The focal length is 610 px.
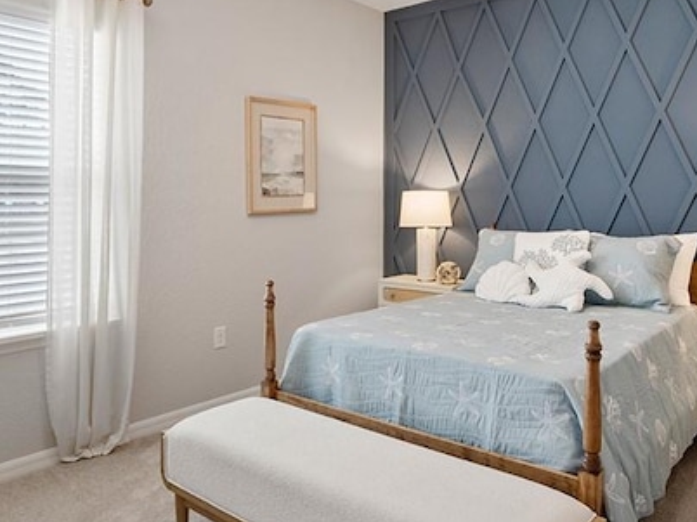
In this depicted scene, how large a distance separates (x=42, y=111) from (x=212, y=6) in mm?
1175

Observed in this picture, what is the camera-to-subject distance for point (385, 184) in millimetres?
4811

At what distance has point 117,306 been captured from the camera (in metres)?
3.22

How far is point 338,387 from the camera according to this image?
248cm

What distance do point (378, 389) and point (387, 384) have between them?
0.05 m

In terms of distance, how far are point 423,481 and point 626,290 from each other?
5.79ft

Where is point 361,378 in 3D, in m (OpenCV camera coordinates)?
(0.06, 0.45, 2.39)

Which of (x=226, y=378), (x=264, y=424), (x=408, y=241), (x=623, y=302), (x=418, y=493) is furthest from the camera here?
(x=408, y=241)

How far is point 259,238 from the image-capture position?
3.95 meters

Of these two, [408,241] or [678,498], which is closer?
[678,498]

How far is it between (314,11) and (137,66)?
1.49 m

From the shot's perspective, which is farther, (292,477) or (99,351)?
(99,351)

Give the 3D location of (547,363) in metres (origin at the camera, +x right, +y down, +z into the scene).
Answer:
(0.68, 0.35, 2.05)

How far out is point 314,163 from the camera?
13.9 ft

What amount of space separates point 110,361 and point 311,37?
2.41 meters

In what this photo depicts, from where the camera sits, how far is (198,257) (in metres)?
3.63

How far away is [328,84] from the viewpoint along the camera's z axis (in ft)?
14.1

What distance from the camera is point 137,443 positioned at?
3.36 m

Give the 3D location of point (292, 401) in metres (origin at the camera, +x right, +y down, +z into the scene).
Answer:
(-0.22, 0.57, 2.60)

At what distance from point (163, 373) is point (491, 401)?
2.13 meters

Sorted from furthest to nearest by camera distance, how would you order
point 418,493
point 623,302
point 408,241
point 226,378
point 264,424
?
1. point 408,241
2. point 226,378
3. point 623,302
4. point 264,424
5. point 418,493

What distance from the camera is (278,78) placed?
3.95 metres

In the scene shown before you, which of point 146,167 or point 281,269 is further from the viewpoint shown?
point 281,269
